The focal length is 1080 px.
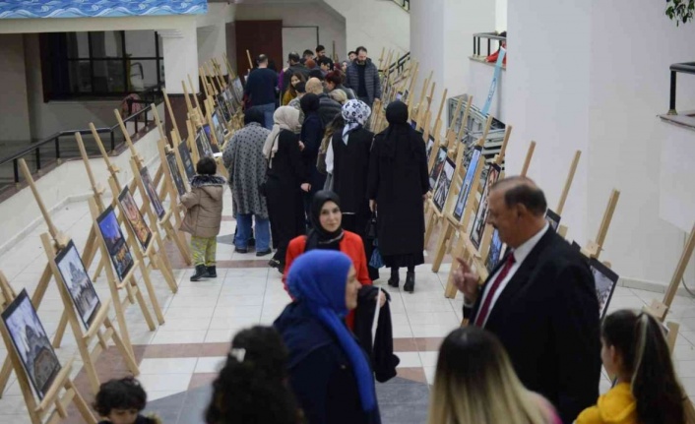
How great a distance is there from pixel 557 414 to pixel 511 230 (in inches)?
32.4

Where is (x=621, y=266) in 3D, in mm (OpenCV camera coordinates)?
(2624, 518, 10383)

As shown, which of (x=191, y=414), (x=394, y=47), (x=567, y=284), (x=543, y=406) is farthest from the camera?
(x=394, y=47)

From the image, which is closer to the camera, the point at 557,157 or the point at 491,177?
the point at 491,177

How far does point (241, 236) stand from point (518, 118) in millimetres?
3485

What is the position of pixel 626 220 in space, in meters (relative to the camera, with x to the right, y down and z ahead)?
(2.63, 0.08, 10.23)

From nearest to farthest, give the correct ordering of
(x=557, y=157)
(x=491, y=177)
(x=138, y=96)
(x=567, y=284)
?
(x=567, y=284) → (x=491, y=177) → (x=557, y=157) → (x=138, y=96)

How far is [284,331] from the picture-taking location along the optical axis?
4238 millimetres

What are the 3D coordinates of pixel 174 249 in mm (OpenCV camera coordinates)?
(-1992, 431, 12508)

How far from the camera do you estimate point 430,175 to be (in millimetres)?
12219

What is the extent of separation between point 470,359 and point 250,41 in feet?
99.3

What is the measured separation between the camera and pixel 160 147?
38.4ft

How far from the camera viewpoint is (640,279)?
10312mm

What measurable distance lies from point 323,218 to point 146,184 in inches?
168

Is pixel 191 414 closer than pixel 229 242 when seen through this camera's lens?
Yes

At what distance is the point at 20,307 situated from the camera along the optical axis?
615 centimetres

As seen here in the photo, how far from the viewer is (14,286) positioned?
1102 centimetres

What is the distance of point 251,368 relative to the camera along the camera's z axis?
3.33 metres

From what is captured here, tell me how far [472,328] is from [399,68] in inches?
1129

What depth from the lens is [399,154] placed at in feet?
31.9

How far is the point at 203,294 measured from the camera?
10.5m

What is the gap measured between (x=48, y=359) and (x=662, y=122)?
4990 millimetres

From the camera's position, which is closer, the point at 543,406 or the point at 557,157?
the point at 543,406
